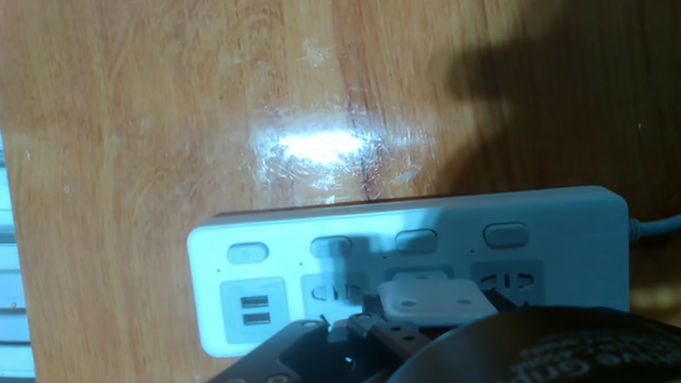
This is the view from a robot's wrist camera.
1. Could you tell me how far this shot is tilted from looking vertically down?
around 10°
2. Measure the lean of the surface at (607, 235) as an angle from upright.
around 88°
